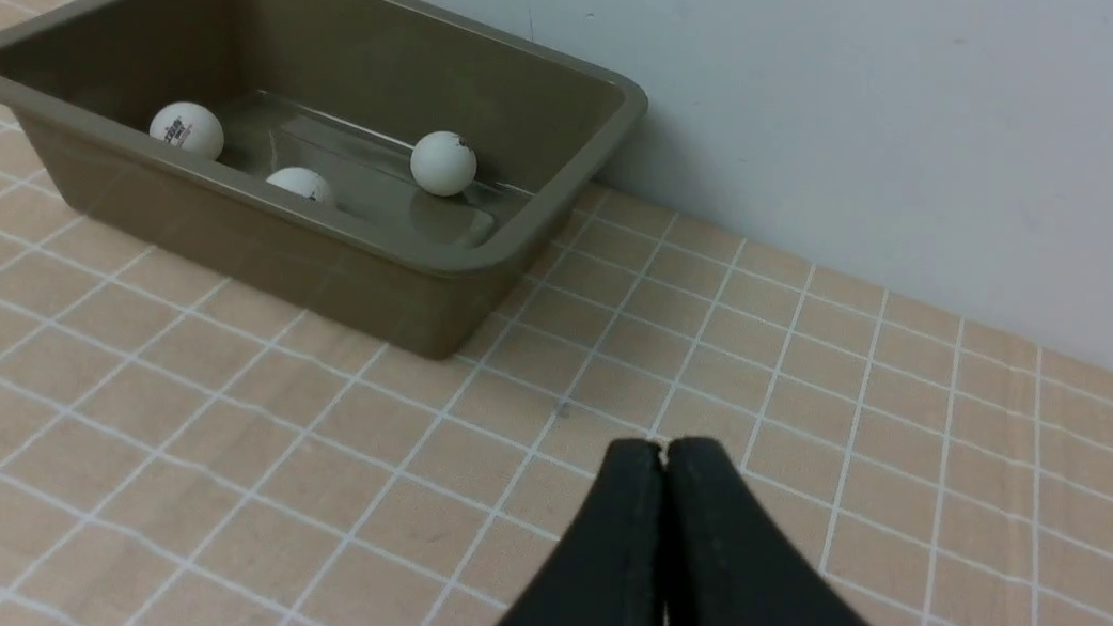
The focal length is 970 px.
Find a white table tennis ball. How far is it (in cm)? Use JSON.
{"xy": [442, 154], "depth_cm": 58.6}
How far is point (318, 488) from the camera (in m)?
0.42
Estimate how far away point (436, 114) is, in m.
0.65
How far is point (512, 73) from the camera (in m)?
0.61
